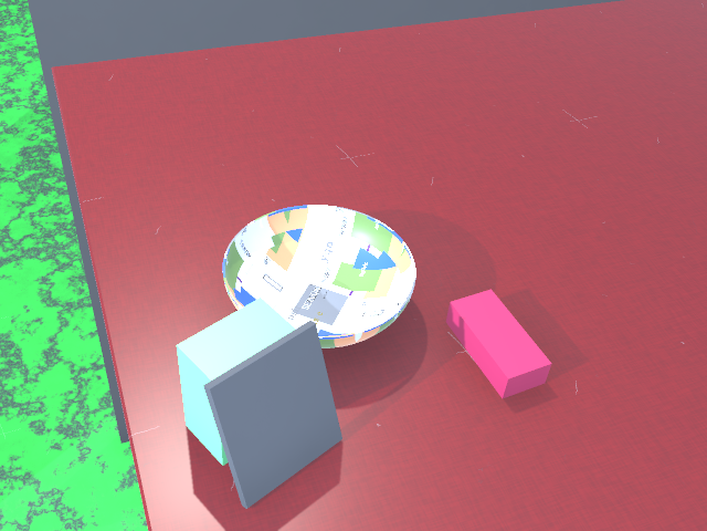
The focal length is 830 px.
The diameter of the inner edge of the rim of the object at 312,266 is 0.139 metres.
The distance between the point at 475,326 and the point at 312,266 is 0.142 metres.
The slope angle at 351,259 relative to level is 35 deg.
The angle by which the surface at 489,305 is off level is 0 deg.
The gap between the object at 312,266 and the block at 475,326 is 0.033 metres.
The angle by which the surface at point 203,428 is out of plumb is 0 deg.
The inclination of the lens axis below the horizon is 43 deg.
